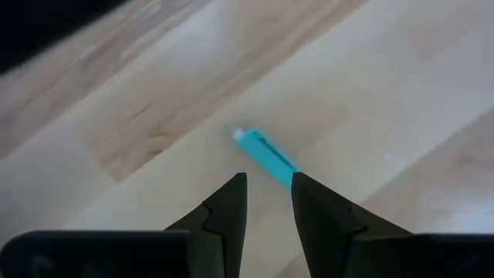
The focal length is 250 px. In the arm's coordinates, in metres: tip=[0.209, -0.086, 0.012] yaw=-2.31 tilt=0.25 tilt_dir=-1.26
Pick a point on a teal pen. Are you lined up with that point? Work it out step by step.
Teal pen: at (265, 154)
Spot straight below the gripper: (261, 170)
Error right in the image ≈ 0.001 m
Error up in the image ≈ 0.011 m
Image right, in the arm's axes = (cos(yaw), sin(yaw)) = (cos(-2.31), sin(-2.31)) = (-0.674, -0.739)
Image up, in the arm's axes = (-sin(yaw), cos(yaw)) = (0.739, -0.674)
Move = error right × image right + error up × image up = 0.001 × (-0.674, -0.739) + 0.011 × (0.739, -0.674) = (0.007, -0.008) m
Target = tip + move = (0.209, -0.086) + (0.007, -0.008) = (0.216, -0.094) m
Distance to move = √(0.007² + (-0.008)²) = 0.011 m
Lined up (within 0.02 m)? 0.011 < 0.02, so yes
